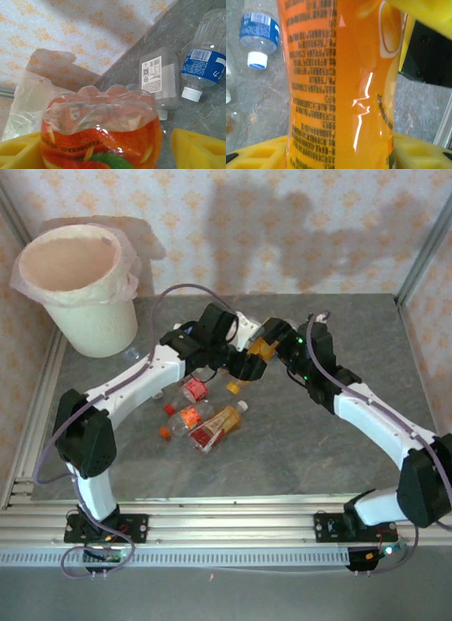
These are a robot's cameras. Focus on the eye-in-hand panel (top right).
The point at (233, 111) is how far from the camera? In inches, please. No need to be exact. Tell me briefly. 9in or so.
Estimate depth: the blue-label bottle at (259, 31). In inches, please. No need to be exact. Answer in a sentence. The blue-label bottle at (259, 31) sits about 9in away.
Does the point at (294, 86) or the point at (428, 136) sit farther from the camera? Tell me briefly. Farther: the point at (428, 136)
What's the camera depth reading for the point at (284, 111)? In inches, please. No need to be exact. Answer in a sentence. That's 10in.
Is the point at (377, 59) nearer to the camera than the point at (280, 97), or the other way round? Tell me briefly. Should be the point at (377, 59).
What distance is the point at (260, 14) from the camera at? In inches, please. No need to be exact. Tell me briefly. About 9in.
